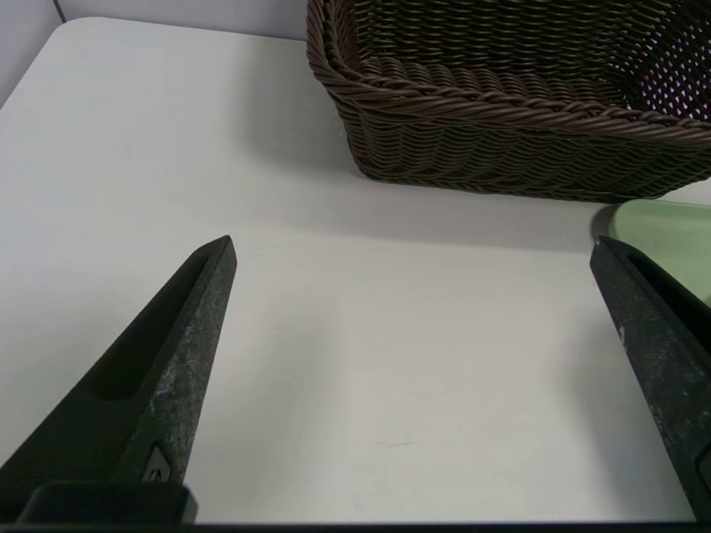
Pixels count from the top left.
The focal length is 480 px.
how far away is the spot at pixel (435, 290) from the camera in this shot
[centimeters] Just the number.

29.3

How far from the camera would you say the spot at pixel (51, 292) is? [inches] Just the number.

10.6

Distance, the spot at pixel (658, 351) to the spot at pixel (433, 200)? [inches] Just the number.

9.9

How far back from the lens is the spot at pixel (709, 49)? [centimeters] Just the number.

32.6

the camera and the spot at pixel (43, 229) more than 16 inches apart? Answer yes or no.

No

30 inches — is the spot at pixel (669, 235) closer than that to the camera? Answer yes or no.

Yes

